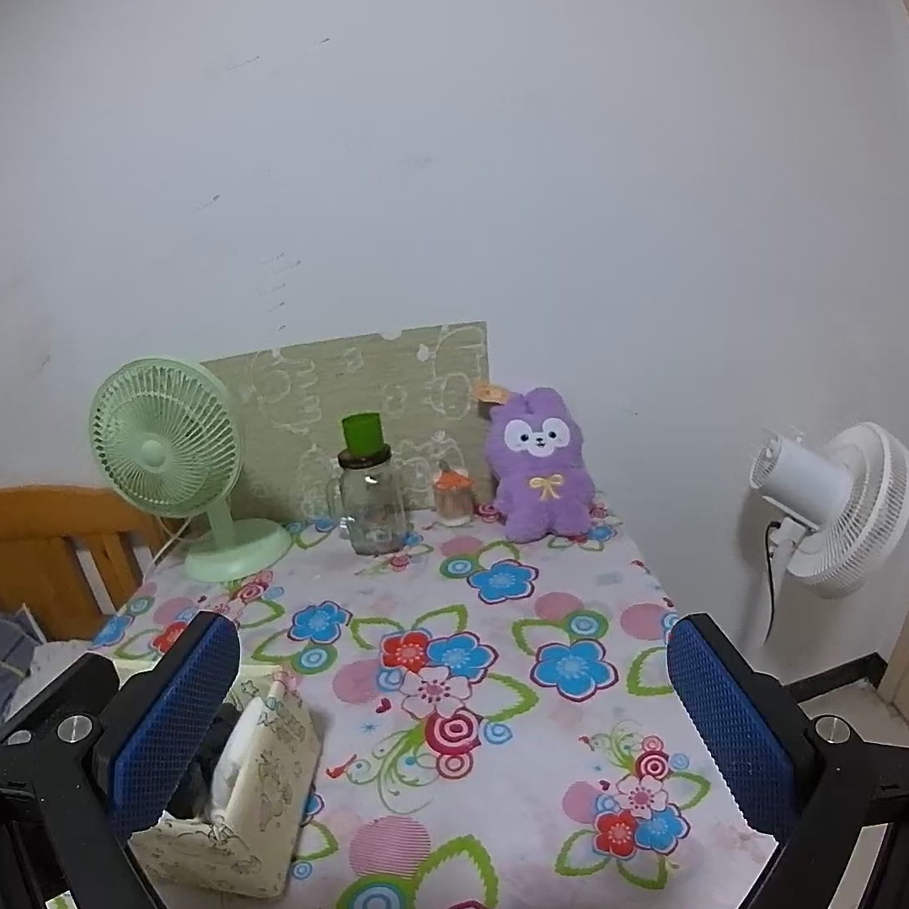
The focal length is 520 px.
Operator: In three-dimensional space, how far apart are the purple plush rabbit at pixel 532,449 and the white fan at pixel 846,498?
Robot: Estimated: 50.0 centimetres.
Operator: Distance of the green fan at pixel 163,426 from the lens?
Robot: About 55.4 centimetres.
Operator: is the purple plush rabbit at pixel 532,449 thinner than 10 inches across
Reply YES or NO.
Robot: YES
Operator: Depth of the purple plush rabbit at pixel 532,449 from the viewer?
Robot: Estimated at 70.1 centimetres.
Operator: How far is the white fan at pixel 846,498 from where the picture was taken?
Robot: Approximately 62.2 centimetres.
